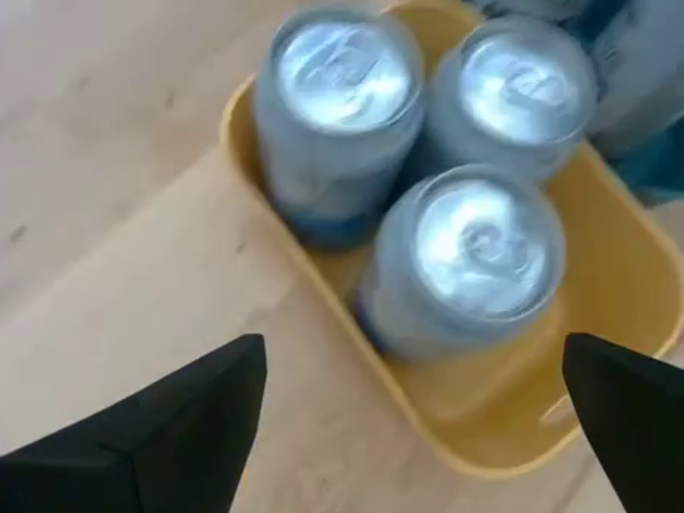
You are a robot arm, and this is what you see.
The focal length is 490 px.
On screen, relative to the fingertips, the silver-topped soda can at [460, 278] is higher.
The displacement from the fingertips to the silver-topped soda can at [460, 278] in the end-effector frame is 1.9 cm right, 0.0 cm up and 5.0 cm forward.
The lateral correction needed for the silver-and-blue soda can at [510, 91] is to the right.
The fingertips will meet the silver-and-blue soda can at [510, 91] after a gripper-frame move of 4.1 cm right, 5.8 cm up and 9.4 cm forward.
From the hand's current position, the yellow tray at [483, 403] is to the right.
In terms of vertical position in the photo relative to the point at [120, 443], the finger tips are further up.
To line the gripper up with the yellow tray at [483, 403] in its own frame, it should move 5.2 cm right and 10.3 cm down.
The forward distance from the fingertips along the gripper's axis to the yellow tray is 13.1 cm.
